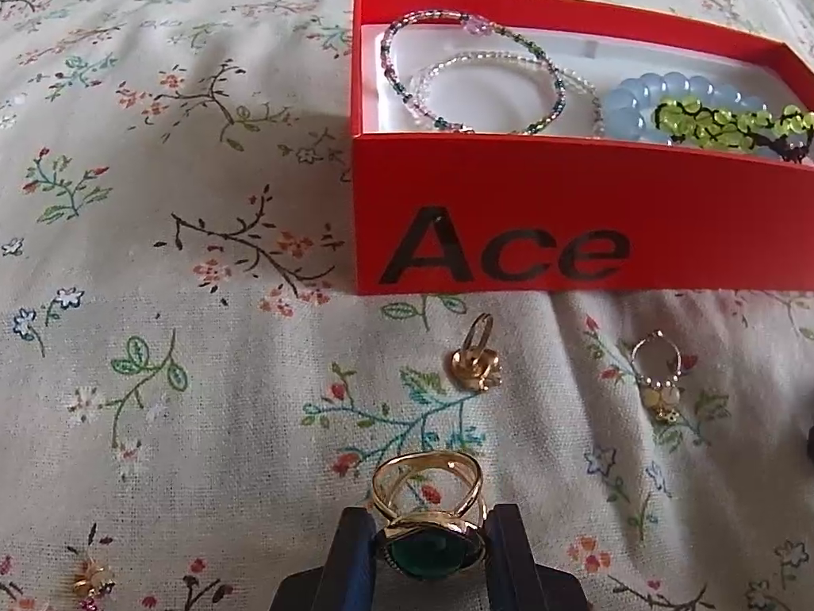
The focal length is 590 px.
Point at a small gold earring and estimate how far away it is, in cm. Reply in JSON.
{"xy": [476, 365], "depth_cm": 16.1}
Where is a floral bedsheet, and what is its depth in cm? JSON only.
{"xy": [84, 326], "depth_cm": 14.3}
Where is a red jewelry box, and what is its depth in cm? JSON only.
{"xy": [454, 211], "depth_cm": 14.6}
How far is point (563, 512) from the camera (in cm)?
13.9
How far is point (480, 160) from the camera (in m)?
0.132
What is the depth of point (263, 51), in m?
0.227
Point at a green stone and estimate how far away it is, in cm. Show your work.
Location: (432, 551)
Edges: (389, 554), (467, 554)
Size in the image = 467 - 389 = 78 px
Real size: about 1.5 cm
Distance = focal length * real size / size in the image = 590 * 1.5 / 78 = 11.3 cm
